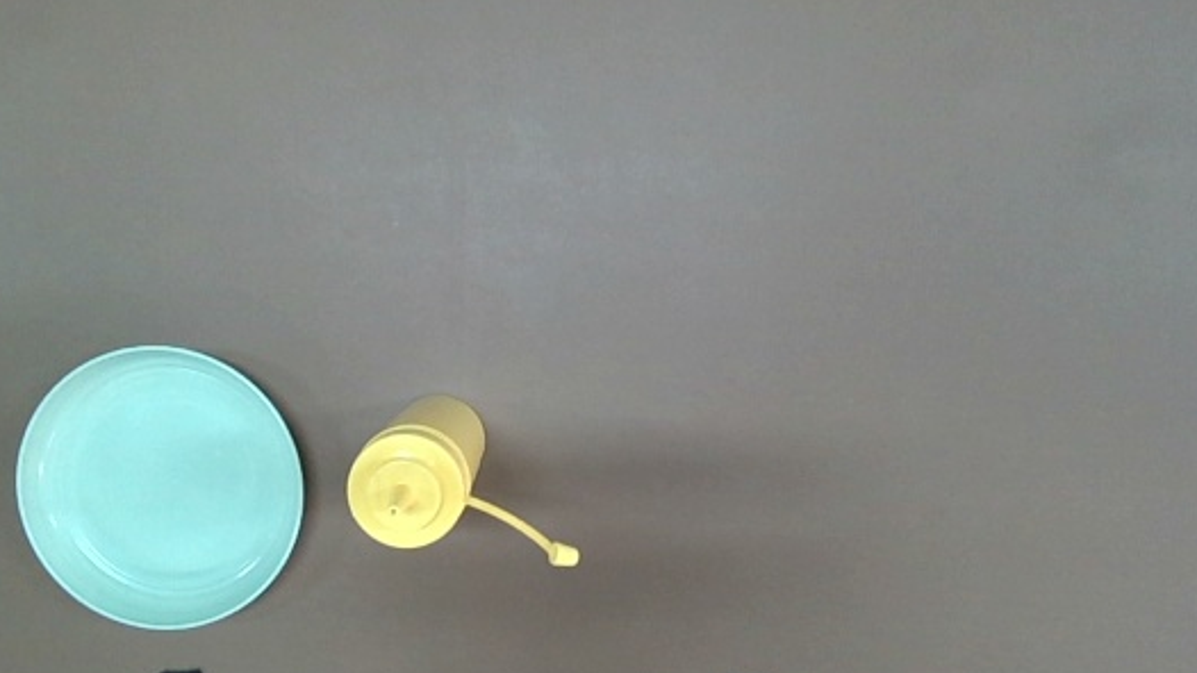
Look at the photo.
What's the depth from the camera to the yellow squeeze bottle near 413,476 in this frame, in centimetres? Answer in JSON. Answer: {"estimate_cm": 44.9}
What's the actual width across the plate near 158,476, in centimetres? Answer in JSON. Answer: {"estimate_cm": 19.6}
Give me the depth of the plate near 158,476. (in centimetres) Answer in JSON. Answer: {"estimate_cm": 61.8}
